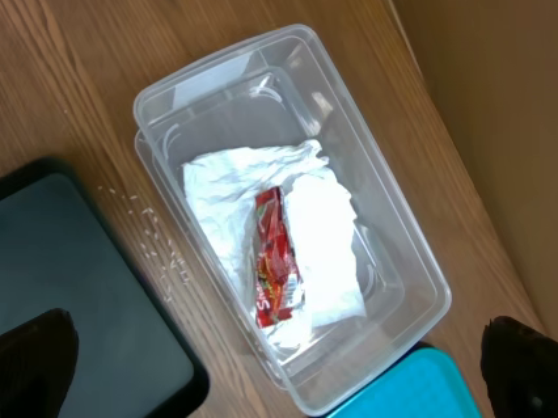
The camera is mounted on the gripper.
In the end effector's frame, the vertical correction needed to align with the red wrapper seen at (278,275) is 19 centimetres down.
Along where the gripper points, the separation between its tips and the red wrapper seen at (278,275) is 26 centimetres.
